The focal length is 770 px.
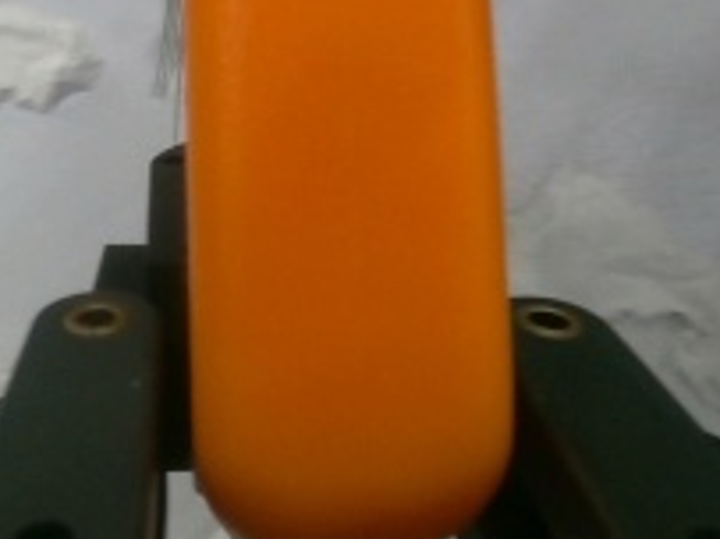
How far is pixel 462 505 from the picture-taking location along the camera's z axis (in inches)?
2.64

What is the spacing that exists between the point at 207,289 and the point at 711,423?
6.02 inches

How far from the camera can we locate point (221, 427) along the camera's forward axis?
0.211 ft

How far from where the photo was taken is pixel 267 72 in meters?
0.07

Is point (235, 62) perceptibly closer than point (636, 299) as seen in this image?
Yes

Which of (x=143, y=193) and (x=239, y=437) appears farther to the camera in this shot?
(x=143, y=193)

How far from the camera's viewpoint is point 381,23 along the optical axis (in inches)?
2.66

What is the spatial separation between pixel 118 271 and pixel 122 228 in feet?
0.35

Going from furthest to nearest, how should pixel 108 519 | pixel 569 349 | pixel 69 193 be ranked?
pixel 69 193
pixel 569 349
pixel 108 519

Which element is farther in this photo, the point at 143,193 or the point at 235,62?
the point at 143,193

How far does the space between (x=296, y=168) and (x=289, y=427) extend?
22 millimetres

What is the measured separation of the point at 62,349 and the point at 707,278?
0.18 meters

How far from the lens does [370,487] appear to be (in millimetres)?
65

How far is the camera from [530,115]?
236 mm

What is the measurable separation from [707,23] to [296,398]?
258 mm

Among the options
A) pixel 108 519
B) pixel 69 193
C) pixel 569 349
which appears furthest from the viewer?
pixel 69 193

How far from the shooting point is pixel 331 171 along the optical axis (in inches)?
2.59

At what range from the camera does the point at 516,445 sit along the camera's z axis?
0.247 ft

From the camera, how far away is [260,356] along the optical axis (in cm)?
6.4

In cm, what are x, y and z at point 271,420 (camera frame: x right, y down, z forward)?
(-0.8, 1.3, 6.4)

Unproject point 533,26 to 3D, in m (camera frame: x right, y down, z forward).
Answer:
(0.054, -0.078, 0.261)

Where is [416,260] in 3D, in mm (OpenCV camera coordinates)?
(4, -1, 66)
